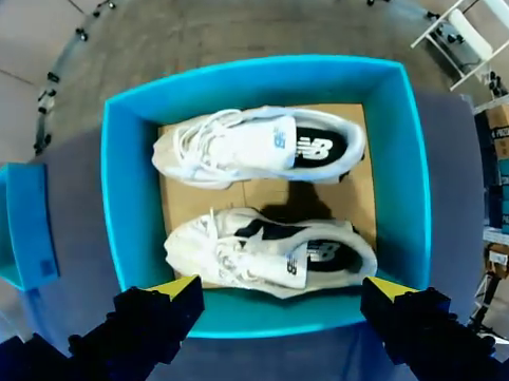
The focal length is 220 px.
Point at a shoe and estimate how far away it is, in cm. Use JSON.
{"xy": [215, 150], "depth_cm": 22.9}
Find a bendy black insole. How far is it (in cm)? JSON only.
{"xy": [321, 147], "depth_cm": 22.9}
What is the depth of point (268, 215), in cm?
34.4
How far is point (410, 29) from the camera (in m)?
1.126
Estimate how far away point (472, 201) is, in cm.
36.4
